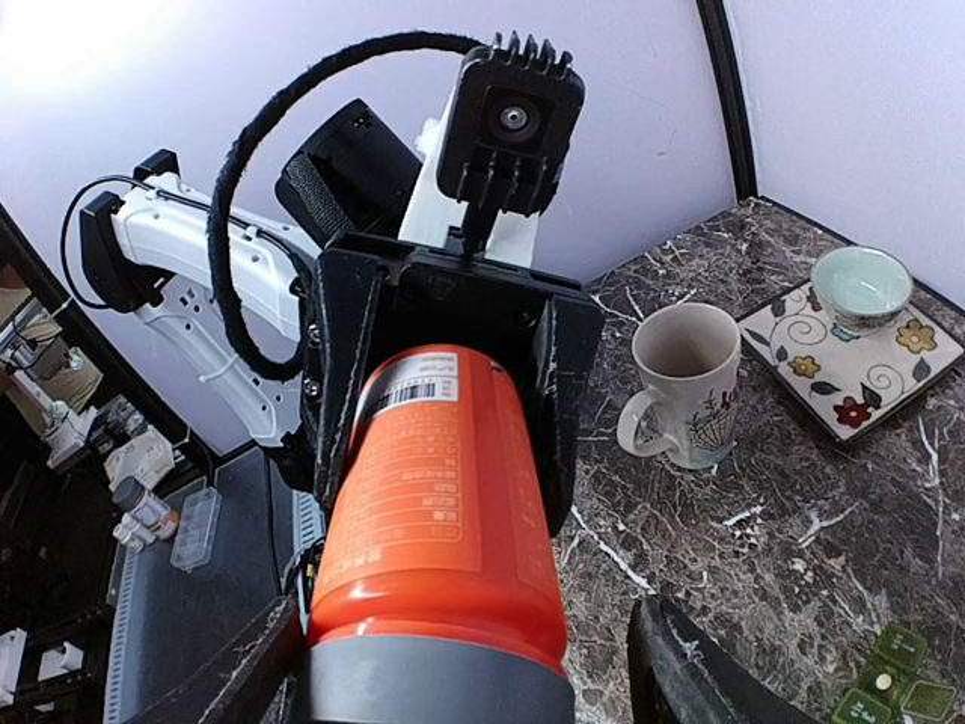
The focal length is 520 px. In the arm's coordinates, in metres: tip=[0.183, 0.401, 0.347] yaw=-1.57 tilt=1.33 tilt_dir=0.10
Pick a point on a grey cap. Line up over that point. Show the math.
Grey cap: at (436, 700)
Spot straight below the gripper: (470, 625)
Error right in the picture ≈ 0.004 m
Error up in the picture ≈ -0.021 m
Picture right, in the arm's axes = (cos(yaw), sin(yaw)) = (cos(-1.57), sin(-1.57)) = (0.001, -1.000)
Picture up, in the arm's axes = (-sin(yaw), cos(yaw)) = (1.000, 0.001)
Move = error right · picture right + error up · picture up = 0.004 · (0.001, -1.000) + (-0.021) · (1.000, 0.001) = (-0.021, -0.004) m
Target = tip + move = (0.183, 0.401) + (-0.021, -0.004) = (0.162, 0.397) m
Distance to move = √((-0.021)² + (-0.004)²) = 0.021 m
Lined up before the move (within 0.02 m)? 0.021 ≥ 0.02, so no
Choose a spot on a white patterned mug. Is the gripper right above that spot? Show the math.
White patterned mug: at (688, 385)
Spot straight below the gripper: (470, 625)
Error right in the picture ≈ 0.100 m
Error up in the picture ≈ 0.233 m
Picture right, in the arm's axes = (cos(yaw), sin(yaw)) = (cos(-1.57), sin(-1.57)) = (0.001, -1.000)
Picture up, in the arm's axes = (-sin(yaw), cos(yaw)) = (1.000, 0.001)
Move = error right · picture right + error up · picture up = 0.100 · (0.001, -1.000) + 0.233 · (1.000, 0.001) = (0.233, -0.100) m
Target = tip + move = (0.183, 0.401) + (0.233, -0.100) = (0.416, 0.301) m
Distance to move = √(0.233² + (-0.100)²) = 0.254 m
Lined up (within 0.02 m)? 0.254 ≥ 0.02, so no
